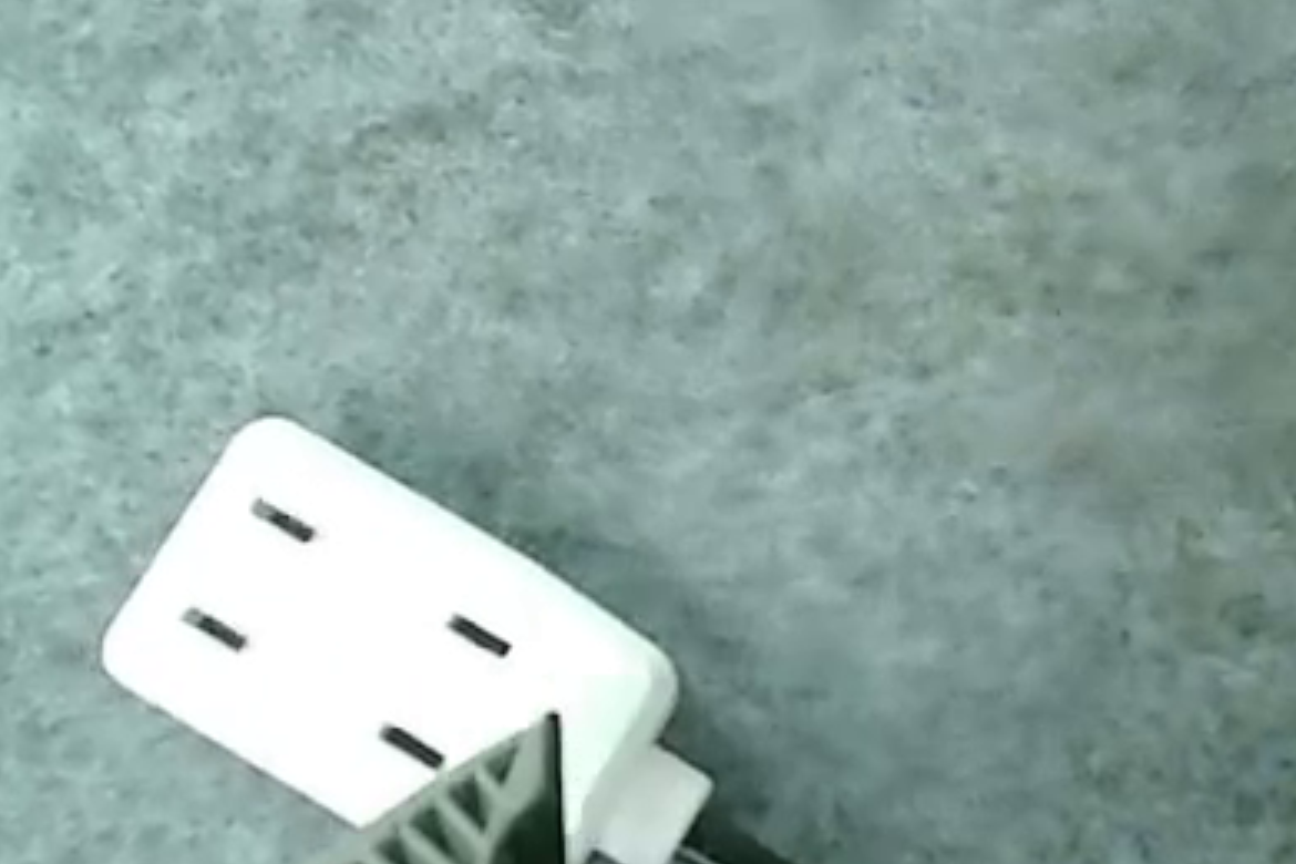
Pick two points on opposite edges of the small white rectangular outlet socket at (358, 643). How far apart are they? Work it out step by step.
Physical size ≈ 4.6 cm
Opposite edges: (171, 535), (679, 830)
Size in the image = √((679 - 171)² + (830 - 535)²) = 587 px
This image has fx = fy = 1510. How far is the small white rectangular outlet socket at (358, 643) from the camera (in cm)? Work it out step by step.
Depth = focal length × physical size / size in the image = 1510 × 4.6 / 587 = 11.8 cm
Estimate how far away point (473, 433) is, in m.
0.136
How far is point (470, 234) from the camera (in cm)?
13.9
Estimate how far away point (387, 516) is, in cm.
11.7
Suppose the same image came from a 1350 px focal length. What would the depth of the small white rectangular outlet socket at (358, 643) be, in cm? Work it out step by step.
Depth = focal length × physical size / size in the image = 1350 × 4.6 / 587 = 10.6 cm
